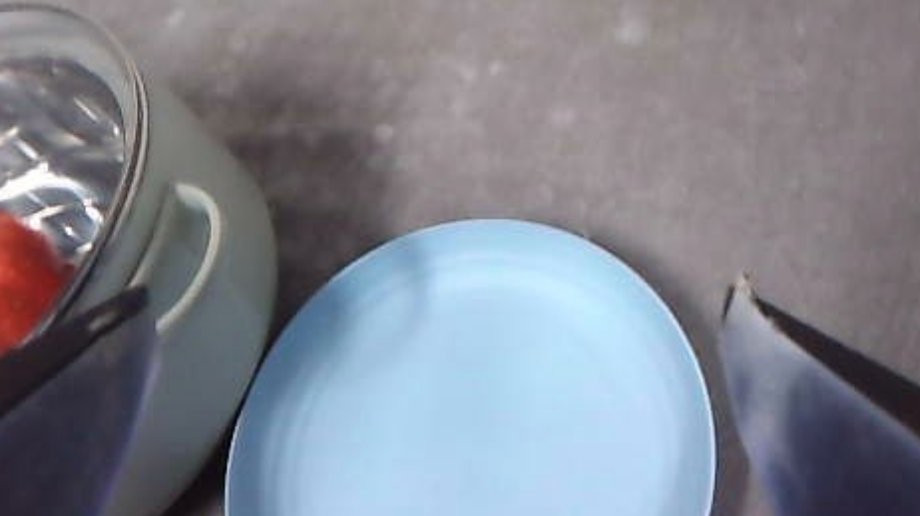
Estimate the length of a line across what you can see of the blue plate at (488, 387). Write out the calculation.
True size ≈ 19.9 cm
Edges: (239, 418), (711, 418)
Size in the image = 711 - 239 = 472 px
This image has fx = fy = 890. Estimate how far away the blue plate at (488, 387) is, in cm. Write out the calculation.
Distance = focal length × true size / size in the image = 890 × 19.9 / 472 = 37.5 cm
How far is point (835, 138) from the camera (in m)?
0.41
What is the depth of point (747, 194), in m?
0.41
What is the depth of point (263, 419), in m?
0.40
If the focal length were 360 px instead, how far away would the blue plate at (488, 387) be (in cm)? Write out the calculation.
Distance = focal length × true size / size in the image = 360 × 19.9 / 472 = 15.2 cm
